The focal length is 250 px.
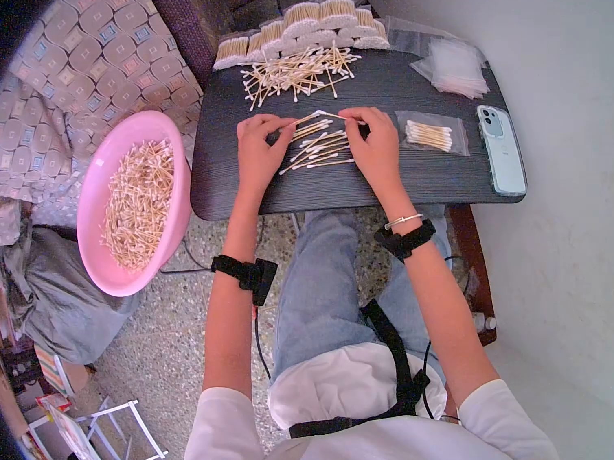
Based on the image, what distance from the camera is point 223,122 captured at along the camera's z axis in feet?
1.27

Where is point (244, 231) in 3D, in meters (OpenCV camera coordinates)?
(-0.083, 0.001, 0.321)

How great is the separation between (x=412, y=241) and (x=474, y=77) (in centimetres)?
34.8

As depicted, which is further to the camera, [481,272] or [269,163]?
[481,272]

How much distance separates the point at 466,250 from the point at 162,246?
85.1 cm

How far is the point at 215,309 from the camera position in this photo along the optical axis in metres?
0.29

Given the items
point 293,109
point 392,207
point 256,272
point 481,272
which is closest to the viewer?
point 392,207

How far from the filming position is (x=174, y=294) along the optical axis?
2.932 ft

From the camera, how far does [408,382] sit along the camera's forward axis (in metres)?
0.32

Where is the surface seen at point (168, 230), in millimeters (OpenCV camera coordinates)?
(-209, -3, 334)

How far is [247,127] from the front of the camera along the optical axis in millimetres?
342

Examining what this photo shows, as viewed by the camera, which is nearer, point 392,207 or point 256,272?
point 392,207

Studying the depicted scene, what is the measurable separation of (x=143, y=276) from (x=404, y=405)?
458 mm

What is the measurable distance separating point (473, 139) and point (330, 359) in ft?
1.45

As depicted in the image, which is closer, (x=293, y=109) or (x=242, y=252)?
(x=242, y=252)

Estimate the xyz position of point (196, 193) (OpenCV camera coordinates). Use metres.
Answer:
(-0.185, -0.063, 0.384)

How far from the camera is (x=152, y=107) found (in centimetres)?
44.4

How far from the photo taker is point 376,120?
0.29 metres

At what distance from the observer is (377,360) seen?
1.172ft

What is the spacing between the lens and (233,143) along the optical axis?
380 mm

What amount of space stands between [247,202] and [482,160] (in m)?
0.36

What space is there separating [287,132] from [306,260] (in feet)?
0.94

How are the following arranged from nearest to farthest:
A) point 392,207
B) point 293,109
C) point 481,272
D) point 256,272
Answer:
1. point 392,207
2. point 256,272
3. point 293,109
4. point 481,272
